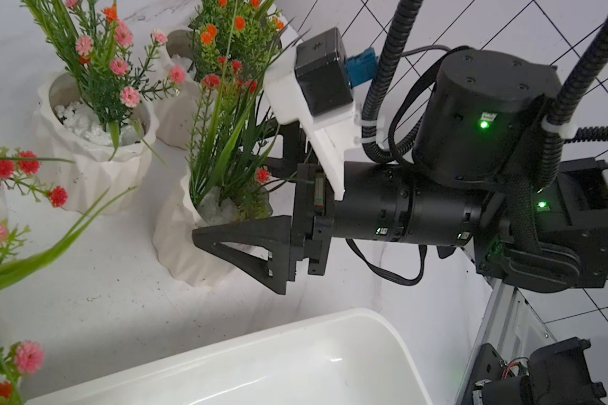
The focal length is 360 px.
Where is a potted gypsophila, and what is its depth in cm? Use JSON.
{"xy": [220, 193], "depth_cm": 30.2}
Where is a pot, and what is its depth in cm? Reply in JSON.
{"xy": [97, 174], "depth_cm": 26.8}
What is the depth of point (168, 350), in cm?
29.9
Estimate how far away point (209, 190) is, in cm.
29.5
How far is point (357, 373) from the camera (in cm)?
36.6
